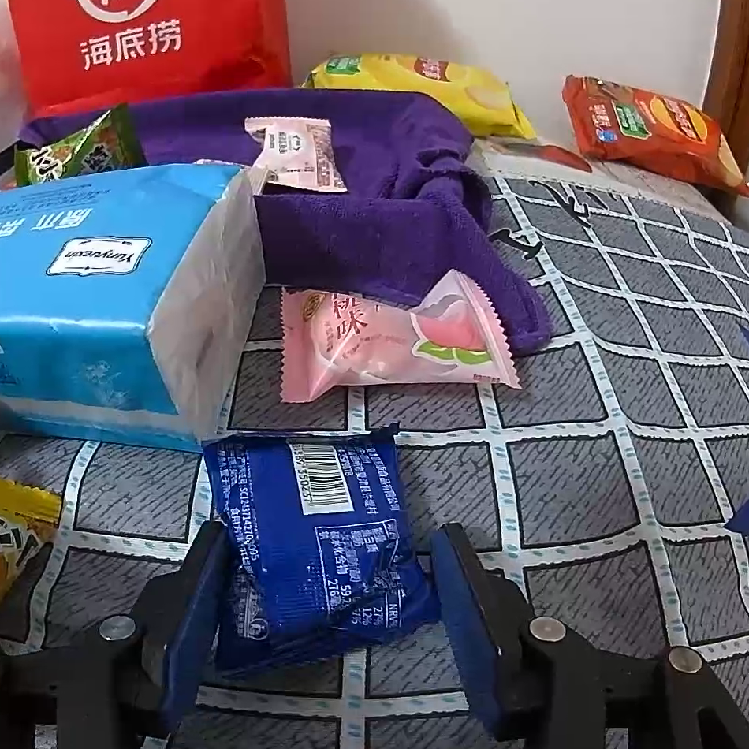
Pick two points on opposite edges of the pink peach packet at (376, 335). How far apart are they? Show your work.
Physical span: about 7.0 cm
Opposite edges: (283, 342), (501, 327)
Span in pixels = sqrt((501 - 283)^2 + (342 - 327)^2) = 219 px
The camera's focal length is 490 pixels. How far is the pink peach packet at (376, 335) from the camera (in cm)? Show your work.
Distance from the camera = focal length * physical span / span in pixels = 490 * 7.0 / 219 = 15.7 cm
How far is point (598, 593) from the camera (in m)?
0.107
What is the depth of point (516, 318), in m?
0.164
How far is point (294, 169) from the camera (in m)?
0.239
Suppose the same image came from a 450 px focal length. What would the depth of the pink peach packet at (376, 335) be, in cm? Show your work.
Distance from the camera = focal length * physical span / span in pixels = 450 * 7.0 / 219 = 14.4 cm
